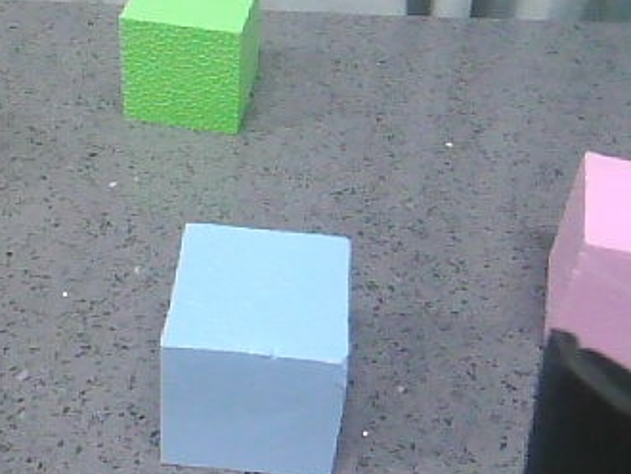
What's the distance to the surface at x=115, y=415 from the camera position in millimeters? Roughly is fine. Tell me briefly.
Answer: I'd estimate 342 mm.
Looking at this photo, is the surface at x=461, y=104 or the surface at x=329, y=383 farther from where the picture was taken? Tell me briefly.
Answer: My answer is the surface at x=461, y=104.
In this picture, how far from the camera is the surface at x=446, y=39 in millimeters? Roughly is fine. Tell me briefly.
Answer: Approximately 576 mm.
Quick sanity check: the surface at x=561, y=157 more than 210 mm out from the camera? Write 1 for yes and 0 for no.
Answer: 1
